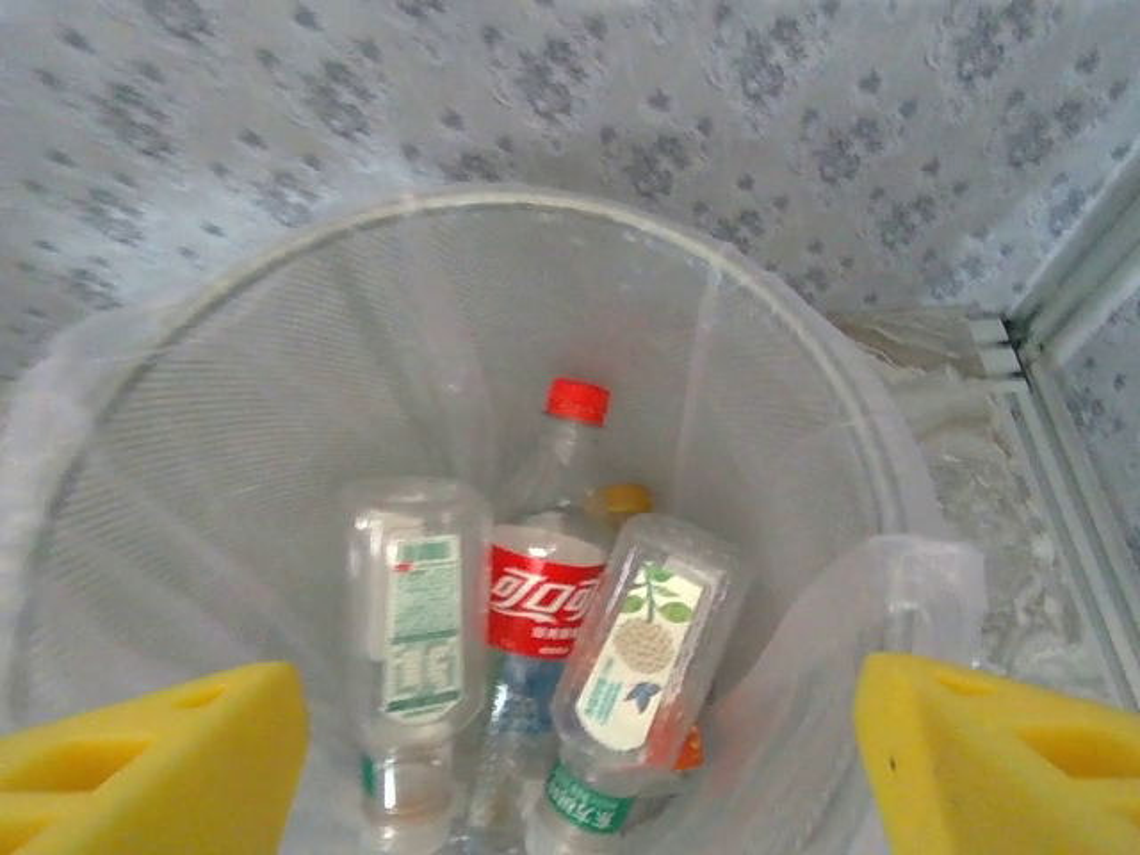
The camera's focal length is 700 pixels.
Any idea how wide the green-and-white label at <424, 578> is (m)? Looks like 0.030 m.
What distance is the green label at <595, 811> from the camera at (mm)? Roughly 296 mm.
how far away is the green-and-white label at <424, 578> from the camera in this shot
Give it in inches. About 10.8 in from the camera.
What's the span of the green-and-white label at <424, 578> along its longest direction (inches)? It measures roughly 3.0 in.
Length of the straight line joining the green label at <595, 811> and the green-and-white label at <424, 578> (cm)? roughly 12.7 cm
